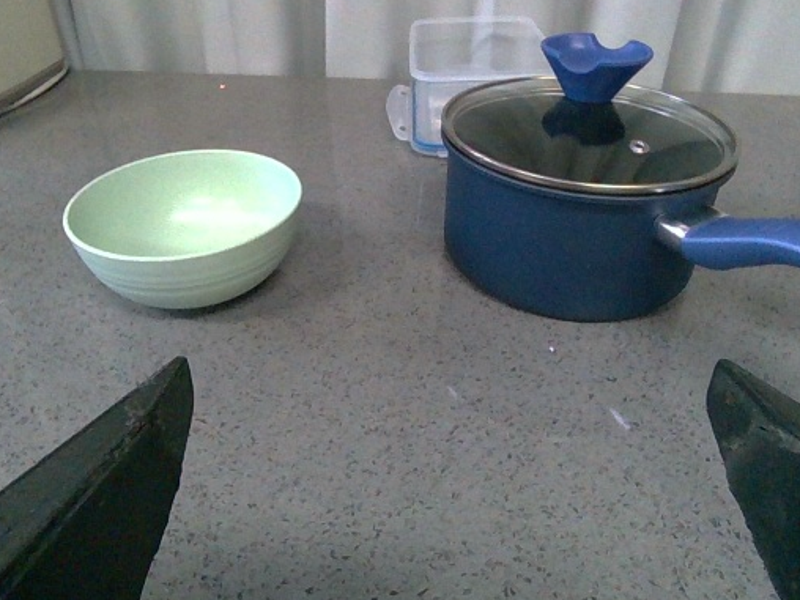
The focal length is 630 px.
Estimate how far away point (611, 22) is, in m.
0.681
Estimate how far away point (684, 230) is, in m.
0.302
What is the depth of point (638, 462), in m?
0.272
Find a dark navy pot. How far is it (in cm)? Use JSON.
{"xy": [586, 214], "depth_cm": 31.1}
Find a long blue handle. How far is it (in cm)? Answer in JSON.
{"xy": [788, 252], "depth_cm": 26.0}
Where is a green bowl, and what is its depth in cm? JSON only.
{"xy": [183, 227], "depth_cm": 41.8}
